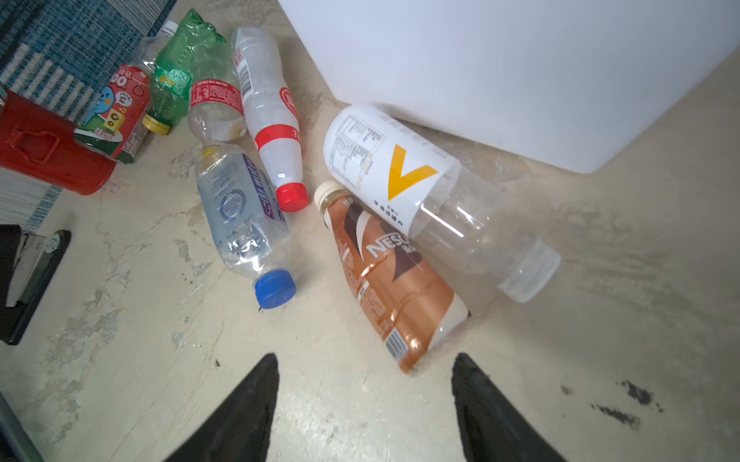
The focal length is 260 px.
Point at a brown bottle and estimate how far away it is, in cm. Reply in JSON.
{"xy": [414, 310], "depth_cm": 15.9}
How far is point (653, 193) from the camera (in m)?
0.19
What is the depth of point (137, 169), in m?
0.39
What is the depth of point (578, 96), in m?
0.15
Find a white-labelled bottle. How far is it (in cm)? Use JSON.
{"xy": [271, 114], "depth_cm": 26.6}
